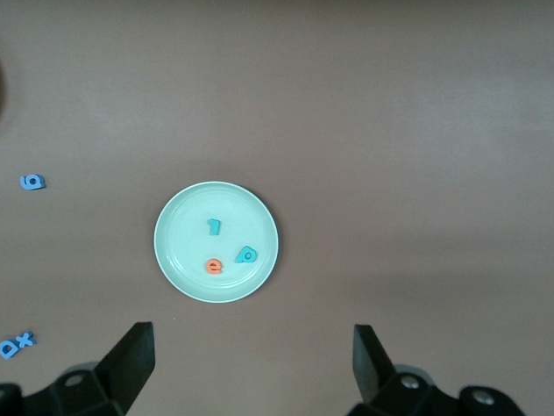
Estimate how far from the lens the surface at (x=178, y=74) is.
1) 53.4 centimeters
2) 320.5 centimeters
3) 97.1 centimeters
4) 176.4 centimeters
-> 1
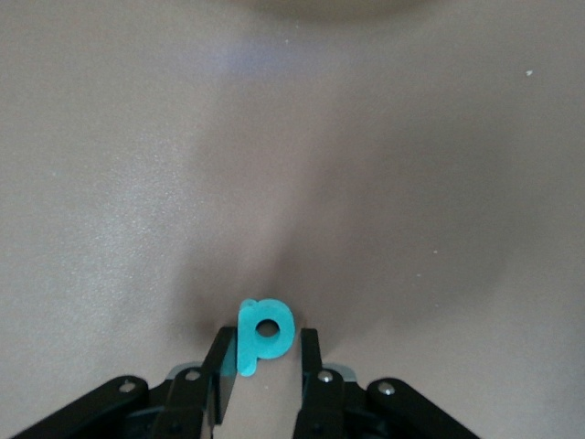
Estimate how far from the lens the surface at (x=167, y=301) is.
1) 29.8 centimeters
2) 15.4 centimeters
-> 2
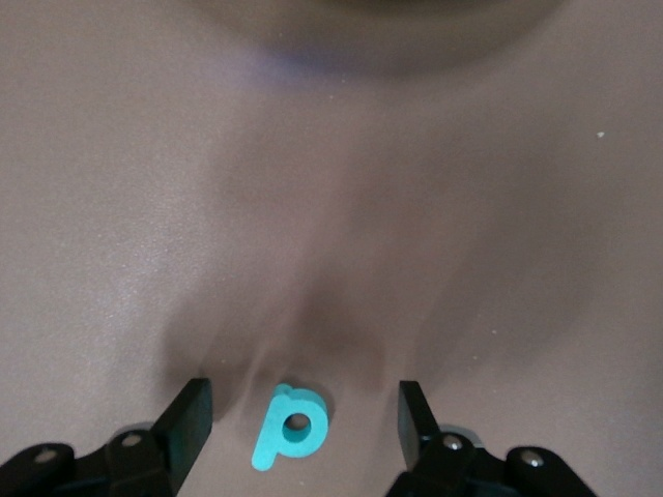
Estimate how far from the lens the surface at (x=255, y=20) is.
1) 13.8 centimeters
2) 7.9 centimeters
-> 1
